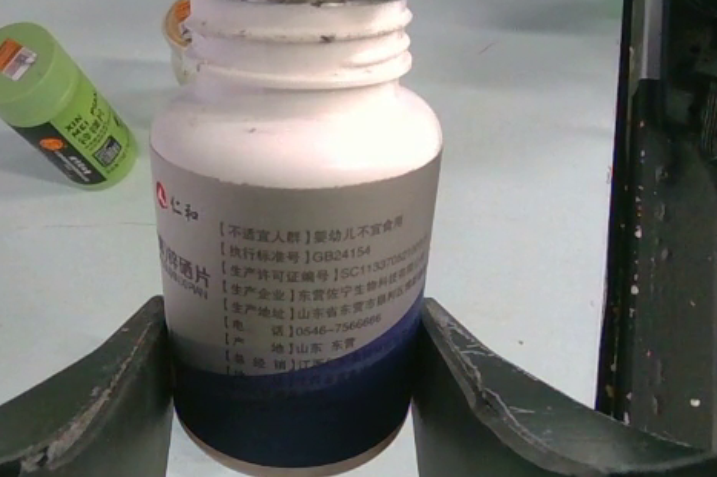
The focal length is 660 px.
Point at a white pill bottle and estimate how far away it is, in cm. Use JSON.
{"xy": [297, 140], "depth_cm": 9.7}
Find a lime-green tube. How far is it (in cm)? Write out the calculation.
Position in the image: (29, 83)
Edge pixels: (25, 137), (85, 77)
Size in pixels = √((85 - 25)² + (137 - 77)²) = 85 px
True size ≈ 4.6 cm
Distance from the camera = focal length · true size / size in pixels = 660 · 4.6 / 85 = 35.7 cm
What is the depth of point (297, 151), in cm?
9.6
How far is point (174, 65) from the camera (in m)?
0.446
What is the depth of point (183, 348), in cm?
11.9
